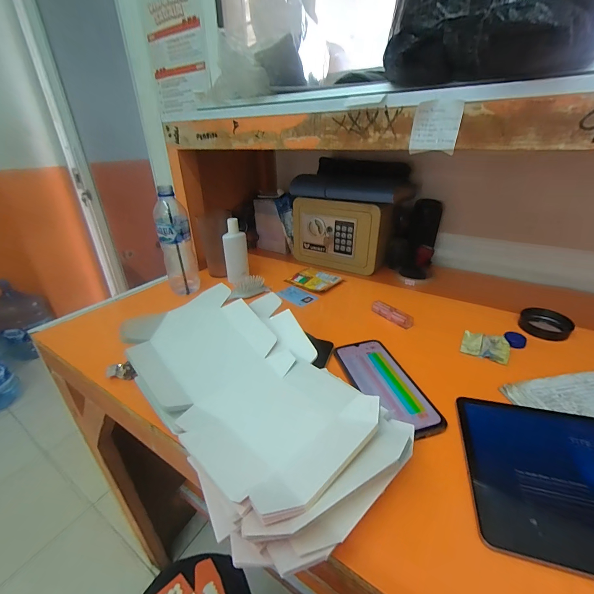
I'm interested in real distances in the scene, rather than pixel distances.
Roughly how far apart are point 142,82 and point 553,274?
54.73 inches

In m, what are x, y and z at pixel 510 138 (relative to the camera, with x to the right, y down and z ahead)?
(0.250, -0.186, 0.352)

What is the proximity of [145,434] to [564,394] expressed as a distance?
547 millimetres

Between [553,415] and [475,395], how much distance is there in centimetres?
8.1

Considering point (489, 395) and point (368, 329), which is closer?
point (489, 395)

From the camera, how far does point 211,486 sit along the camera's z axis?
0.282 metres

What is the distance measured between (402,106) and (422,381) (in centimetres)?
36.7

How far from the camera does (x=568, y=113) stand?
0.317 metres

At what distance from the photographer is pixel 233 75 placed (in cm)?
53.1

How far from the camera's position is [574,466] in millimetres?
297

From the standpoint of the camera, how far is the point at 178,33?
0.922 meters

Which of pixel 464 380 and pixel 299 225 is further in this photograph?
pixel 299 225

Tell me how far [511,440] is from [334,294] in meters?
0.387

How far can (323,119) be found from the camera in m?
0.450

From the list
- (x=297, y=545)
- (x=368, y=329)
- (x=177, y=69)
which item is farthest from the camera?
(x=177, y=69)

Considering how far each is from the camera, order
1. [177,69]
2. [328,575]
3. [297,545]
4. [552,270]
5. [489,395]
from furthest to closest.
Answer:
[177,69] → [552,270] → [489,395] → [328,575] → [297,545]

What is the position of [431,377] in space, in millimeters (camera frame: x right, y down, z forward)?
(189, 113, 421)

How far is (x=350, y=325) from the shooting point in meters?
0.537

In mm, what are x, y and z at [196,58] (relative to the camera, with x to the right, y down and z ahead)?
(-307, -724, 915)

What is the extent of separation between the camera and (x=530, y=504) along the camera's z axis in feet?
0.897

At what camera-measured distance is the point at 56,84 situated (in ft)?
5.139

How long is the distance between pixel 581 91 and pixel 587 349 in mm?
375

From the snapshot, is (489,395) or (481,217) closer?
(489,395)
